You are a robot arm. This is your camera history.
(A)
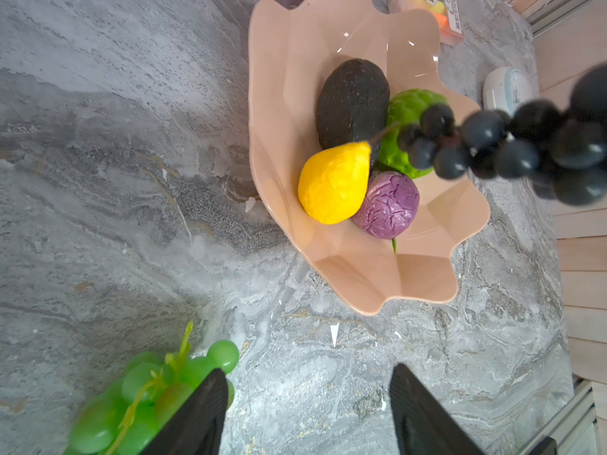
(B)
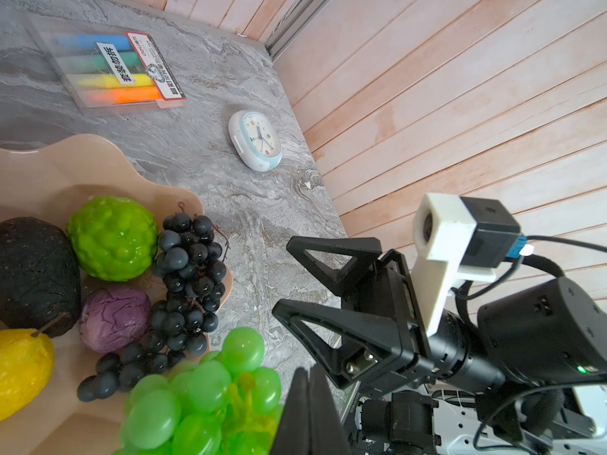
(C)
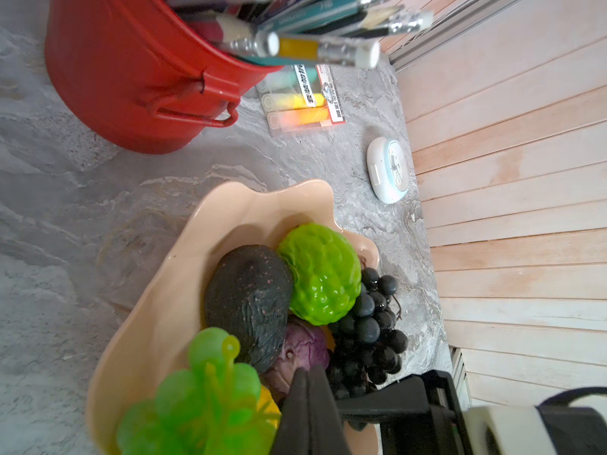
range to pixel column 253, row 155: 25.3 cm
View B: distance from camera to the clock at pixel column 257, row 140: 44.7 cm
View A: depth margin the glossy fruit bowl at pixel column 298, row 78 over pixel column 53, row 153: 5.3 cm
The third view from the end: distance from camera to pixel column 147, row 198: 17.4 cm
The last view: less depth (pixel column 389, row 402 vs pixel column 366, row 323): pixel column 389, row 402
